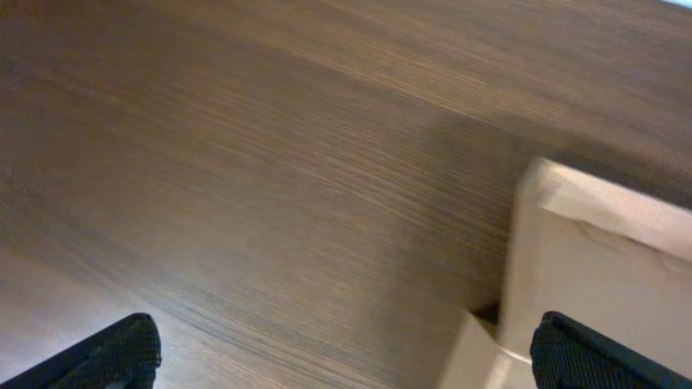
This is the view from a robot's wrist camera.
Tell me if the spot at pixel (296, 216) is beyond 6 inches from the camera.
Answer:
Yes.
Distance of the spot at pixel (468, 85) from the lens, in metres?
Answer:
Its depth is about 0.34 metres.
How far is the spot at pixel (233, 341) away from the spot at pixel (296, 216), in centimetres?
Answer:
Around 13 centimetres, point to point.
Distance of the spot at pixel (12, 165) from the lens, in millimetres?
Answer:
Maybe 400 millimetres.
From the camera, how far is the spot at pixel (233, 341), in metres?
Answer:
The depth is 0.35 metres.
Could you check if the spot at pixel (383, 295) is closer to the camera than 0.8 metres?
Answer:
Yes.
